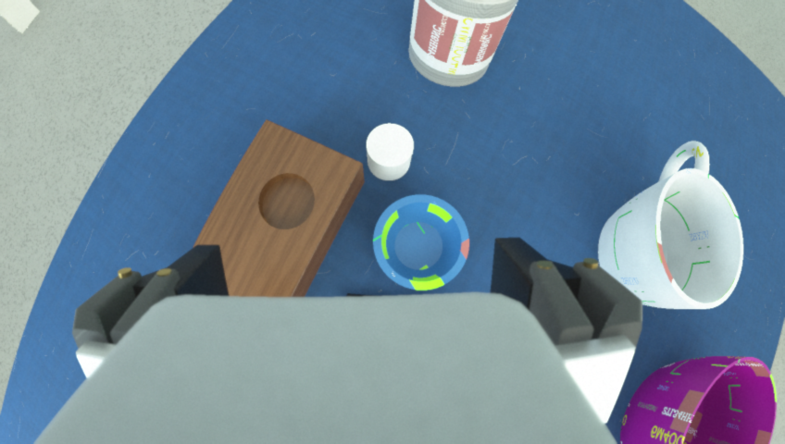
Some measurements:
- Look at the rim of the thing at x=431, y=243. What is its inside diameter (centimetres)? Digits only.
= 4
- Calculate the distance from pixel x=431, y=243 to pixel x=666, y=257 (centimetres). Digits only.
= 17
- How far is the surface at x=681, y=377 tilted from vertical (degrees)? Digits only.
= 5
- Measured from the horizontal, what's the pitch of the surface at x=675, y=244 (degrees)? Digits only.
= 80
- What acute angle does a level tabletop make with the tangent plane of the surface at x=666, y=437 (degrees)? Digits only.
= 88
